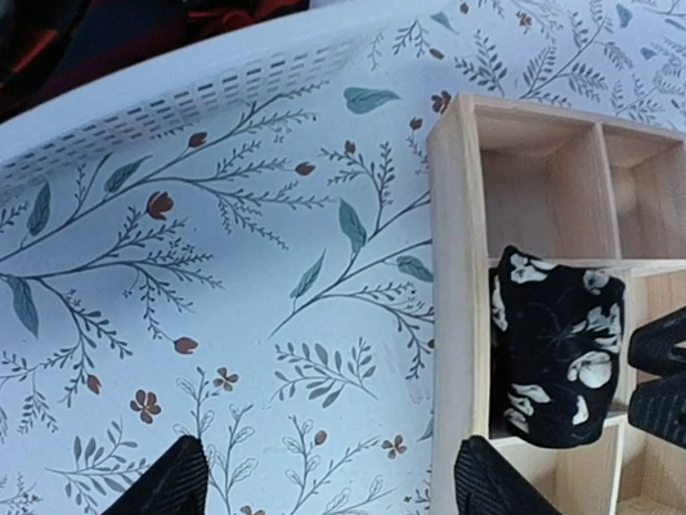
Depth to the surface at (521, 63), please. 25.8 centimetres, roughly.
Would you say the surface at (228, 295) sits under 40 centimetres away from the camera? yes
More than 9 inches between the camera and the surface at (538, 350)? no
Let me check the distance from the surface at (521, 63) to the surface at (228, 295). Best guess: 23.5 centimetres.
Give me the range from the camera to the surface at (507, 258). About 16.3 centimetres from the camera.
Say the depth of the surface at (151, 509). The camera is 6.4 centimetres from the surface at (151, 509).
